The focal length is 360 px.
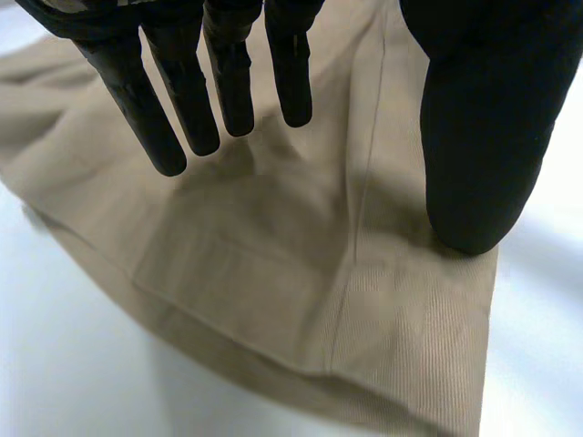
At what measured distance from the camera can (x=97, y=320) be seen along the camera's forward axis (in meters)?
0.159

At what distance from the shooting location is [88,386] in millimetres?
142

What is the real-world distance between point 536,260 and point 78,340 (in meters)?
0.211

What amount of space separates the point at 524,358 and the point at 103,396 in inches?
6.68

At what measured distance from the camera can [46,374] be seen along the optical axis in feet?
0.469

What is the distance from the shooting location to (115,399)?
141 millimetres

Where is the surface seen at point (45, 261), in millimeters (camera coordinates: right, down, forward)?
(-122, 20, 175)

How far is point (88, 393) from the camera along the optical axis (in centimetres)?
14.0

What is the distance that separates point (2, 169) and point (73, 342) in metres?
0.115

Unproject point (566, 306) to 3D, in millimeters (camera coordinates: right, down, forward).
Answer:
(121, 37, 156)

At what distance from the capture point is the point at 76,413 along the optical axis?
136 millimetres

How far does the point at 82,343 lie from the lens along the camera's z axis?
0.502 feet

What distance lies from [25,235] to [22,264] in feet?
0.055

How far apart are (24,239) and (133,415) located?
4.30 inches

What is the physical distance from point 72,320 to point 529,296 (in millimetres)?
205

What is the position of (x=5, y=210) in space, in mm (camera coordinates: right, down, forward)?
(-156, -6, 192)

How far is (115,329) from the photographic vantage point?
0.158 m

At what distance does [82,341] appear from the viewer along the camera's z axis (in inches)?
6.04
